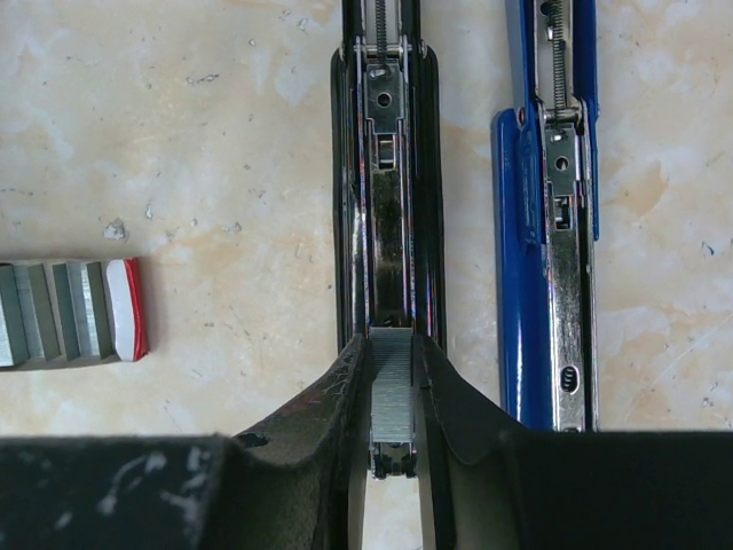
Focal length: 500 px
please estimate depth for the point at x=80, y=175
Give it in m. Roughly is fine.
0.19 m

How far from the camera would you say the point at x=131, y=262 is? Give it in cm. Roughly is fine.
18 cm

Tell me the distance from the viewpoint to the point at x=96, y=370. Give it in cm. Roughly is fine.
20 cm

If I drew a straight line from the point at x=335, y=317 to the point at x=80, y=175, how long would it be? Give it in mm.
106 mm

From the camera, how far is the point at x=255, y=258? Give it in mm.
188 mm

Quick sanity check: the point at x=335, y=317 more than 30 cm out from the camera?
No

